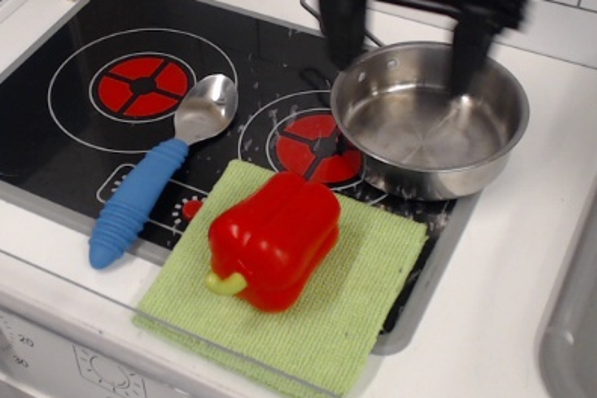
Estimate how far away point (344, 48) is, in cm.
42.7
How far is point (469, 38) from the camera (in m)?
0.387
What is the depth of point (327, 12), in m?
0.415
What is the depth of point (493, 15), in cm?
38.0
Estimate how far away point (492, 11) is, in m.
0.375
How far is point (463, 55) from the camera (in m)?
0.394
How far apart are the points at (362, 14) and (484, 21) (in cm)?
7.4
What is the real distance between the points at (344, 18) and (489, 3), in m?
0.068
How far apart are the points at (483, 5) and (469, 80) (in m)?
0.039
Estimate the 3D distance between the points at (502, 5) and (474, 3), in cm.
1.3
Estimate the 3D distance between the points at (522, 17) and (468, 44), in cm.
2.5
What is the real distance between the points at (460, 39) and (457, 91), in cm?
2.9
